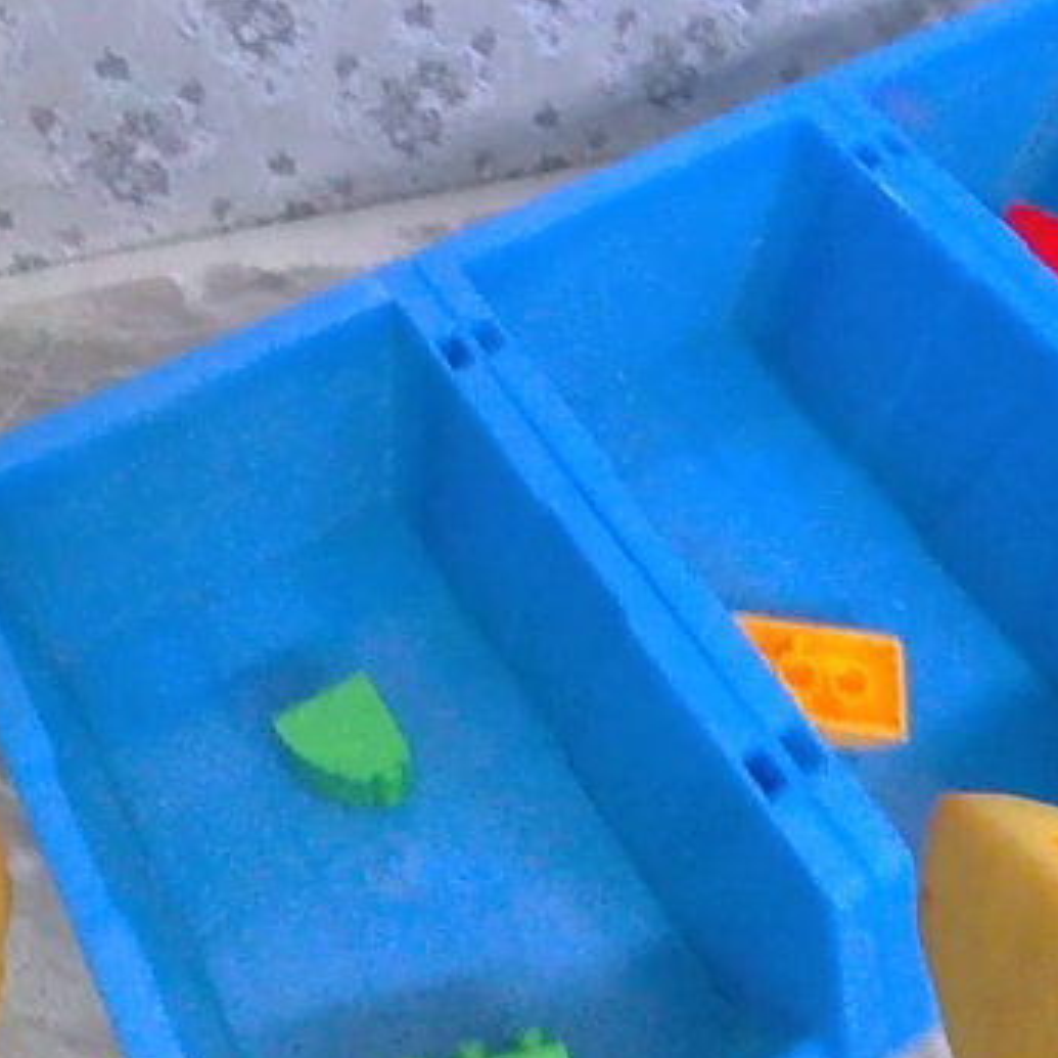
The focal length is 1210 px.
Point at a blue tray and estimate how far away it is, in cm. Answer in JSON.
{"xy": [755, 369], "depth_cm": 46.5}
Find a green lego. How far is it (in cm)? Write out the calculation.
Position in the image: (341, 734)
Opposite edges: (317, 695), (380, 804)
Size in the image = √((380 - 317)² + (804 - 695)²) = 126 px
True size ≈ 3.8 cm
Distance from the camera = focal length · true size / size in the image = 1210 · 3.8 / 126 = 36.5 cm
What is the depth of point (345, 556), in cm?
41.5
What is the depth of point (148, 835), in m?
0.36
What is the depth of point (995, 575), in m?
0.40
